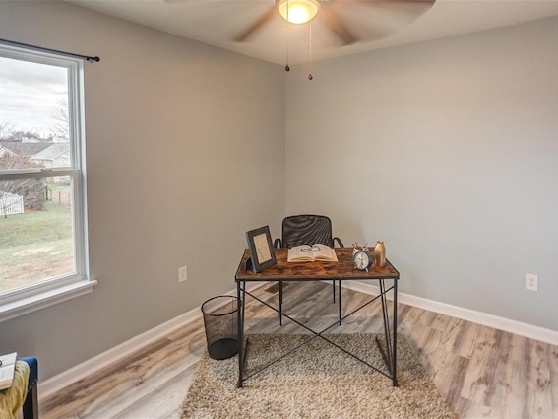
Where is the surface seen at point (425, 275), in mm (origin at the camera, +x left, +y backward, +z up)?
(-1289, -3208, -579)

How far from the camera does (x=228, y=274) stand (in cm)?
341

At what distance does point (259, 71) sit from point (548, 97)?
7.66ft

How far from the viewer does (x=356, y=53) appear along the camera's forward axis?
3.34 meters

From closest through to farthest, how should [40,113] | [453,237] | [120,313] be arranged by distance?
1. [40,113]
2. [120,313]
3. [453,237]

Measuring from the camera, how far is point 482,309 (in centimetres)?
294

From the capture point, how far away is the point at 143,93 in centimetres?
252

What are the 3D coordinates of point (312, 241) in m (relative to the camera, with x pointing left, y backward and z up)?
(-0.29, -3.19, -0.27)

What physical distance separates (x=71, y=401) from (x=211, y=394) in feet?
2.56

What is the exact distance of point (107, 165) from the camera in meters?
2.36

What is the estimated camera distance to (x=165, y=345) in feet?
8.69

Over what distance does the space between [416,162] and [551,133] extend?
3.07 feet

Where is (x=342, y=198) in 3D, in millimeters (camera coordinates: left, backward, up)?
(-633, -3613, 107)

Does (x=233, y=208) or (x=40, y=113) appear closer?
(x=40, y=113)

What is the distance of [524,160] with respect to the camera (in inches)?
104

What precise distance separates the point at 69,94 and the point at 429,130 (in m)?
2.64

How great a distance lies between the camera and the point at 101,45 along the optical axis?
227 cm

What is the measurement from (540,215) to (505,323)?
877 millimetres

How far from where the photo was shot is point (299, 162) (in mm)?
3866

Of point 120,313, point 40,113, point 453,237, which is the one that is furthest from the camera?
point 453,237

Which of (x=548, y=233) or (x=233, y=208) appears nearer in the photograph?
(x=548, y=233)

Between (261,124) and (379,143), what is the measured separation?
1143 millimetres
